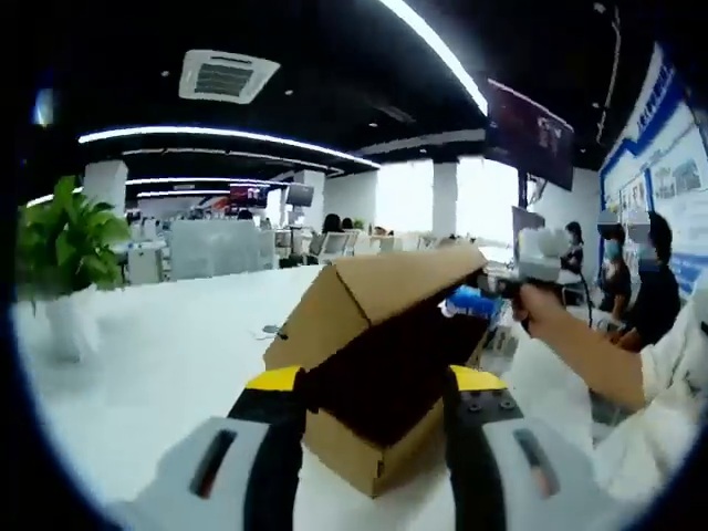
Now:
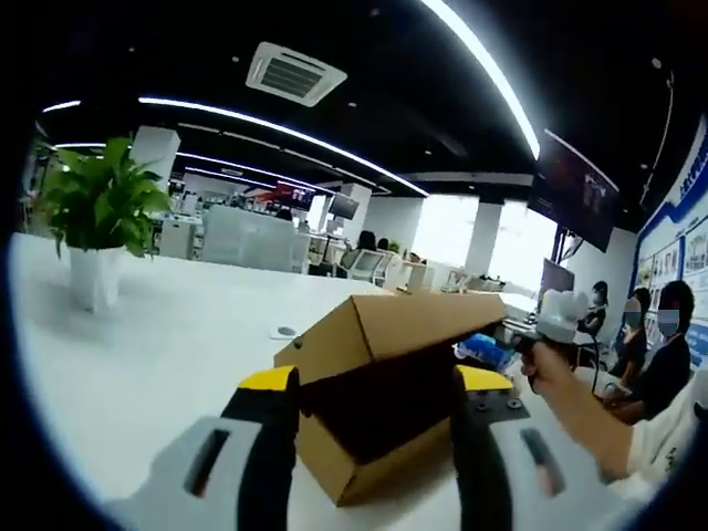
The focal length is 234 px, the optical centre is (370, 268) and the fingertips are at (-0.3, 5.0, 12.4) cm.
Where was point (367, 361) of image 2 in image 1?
[368, 327]
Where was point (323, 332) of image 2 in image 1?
[308, 308]
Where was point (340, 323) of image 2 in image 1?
[324, 293]
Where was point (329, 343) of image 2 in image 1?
[318, 318]
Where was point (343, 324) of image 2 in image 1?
[328, 294]
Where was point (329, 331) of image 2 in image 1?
[314, 305]
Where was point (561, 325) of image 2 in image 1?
[544, 264]
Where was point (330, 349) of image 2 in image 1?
[320, 326]
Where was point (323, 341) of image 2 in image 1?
[311, 318]
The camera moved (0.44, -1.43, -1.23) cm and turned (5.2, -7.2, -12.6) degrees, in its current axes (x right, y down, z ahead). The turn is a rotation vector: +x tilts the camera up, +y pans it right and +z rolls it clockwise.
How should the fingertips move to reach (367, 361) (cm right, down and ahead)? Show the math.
In image 1: (368, 327)
Lens distortion: too large to triangulate
Depth by eye ~ 11.3 cm
Right of the camera ~ -0.2 cm
Down from the camera ~ 4.8 cm
From the fingertips = (right, down, depth) - fingertips = (-0.2, 4.8, 11.3) - (-0.3, 5.0, 12.4) = (0.1, -0.2, -1.1) cm
Would closing now pinch that exact spot? yes
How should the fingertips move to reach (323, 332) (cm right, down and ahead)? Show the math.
In image 1: (308, 308)
Lens distortion: too large to triangulate
Depth by eye ~ 14.3 cm
Right of the camera ~ -3.0 cm
Down from the camera ~ 4.1 cm
From the fingertips = (right, down, depth) - fingertips = (-3.0, 4.1, 14.3) - (-0.3, 5.0, 12.4) = (-2.7, -0.9, 1.9) cm
Would closing now pinch that exact spot? no
